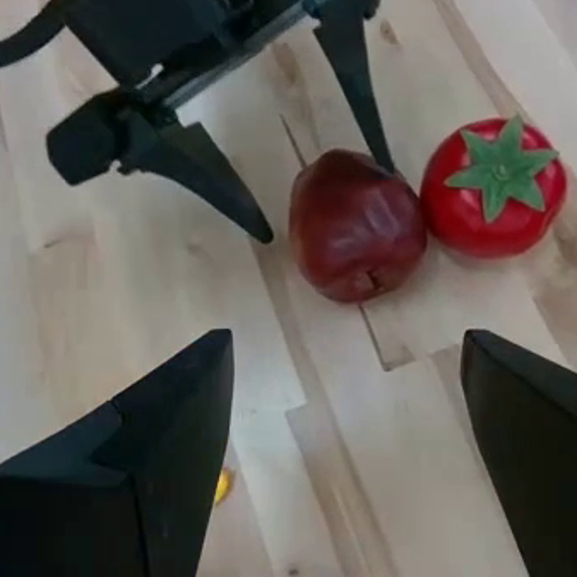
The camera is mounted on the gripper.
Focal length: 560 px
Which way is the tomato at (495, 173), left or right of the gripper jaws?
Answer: right
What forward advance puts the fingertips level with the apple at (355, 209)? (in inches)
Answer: 6.1
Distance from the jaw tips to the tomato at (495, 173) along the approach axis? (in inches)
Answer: 6.1
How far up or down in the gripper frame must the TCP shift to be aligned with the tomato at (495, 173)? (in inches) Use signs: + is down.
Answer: -0.2
